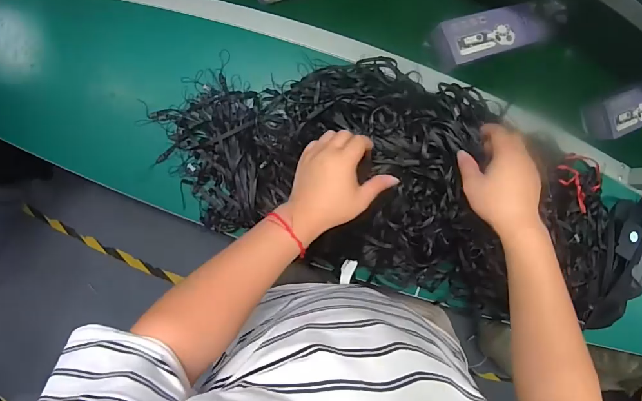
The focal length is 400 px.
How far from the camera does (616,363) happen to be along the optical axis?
3.168 feet

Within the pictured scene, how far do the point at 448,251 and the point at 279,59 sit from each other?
0.428m

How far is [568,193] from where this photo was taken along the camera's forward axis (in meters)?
0.598

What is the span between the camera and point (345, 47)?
0.641 metres

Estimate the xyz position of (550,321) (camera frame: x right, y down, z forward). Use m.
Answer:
(0.229, 0.123, 0.337)

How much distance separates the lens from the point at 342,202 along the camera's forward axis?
466mm

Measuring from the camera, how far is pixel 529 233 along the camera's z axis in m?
0.370

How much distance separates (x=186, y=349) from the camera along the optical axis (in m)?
0.372

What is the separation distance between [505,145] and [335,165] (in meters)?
0.200

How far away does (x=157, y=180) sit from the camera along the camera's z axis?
673 mm

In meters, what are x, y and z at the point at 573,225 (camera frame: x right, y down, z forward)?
(0.438, 0.043, 0.590)

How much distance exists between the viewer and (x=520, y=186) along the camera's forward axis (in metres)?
0.387

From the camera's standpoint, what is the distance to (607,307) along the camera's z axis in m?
0.608

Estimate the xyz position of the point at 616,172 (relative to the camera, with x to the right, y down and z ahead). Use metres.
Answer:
(0.609, -0.062, 0.656)

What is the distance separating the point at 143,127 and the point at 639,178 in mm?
996
